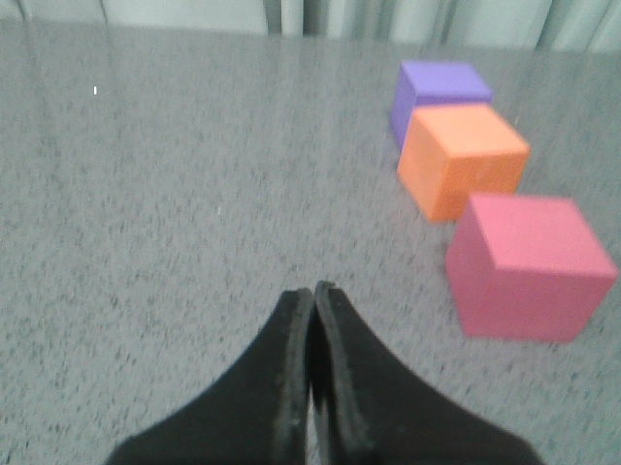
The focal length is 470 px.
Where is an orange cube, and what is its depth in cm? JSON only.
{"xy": [462, 150], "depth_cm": 31.0}
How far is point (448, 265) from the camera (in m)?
0.301
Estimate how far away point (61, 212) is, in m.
0.323
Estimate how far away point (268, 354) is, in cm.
8.5
